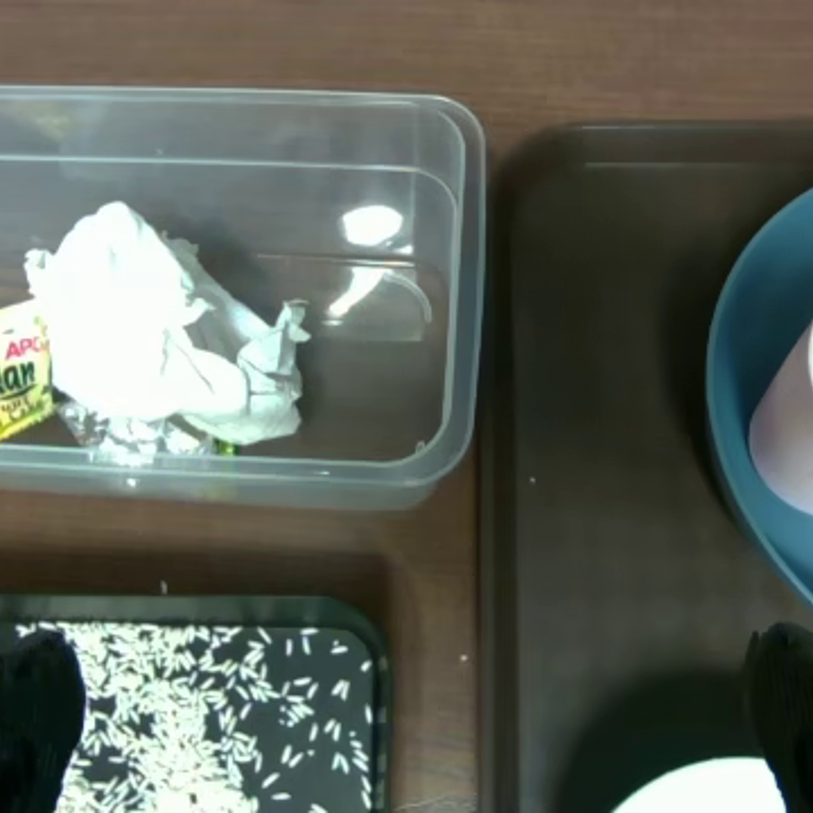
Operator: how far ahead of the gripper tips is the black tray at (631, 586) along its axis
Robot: 0.152 metres.
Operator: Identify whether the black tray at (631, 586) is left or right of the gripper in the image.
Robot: Right.
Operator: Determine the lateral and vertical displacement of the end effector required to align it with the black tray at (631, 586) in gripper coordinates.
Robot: Right 0.086 metres, then down 0.113 metres.
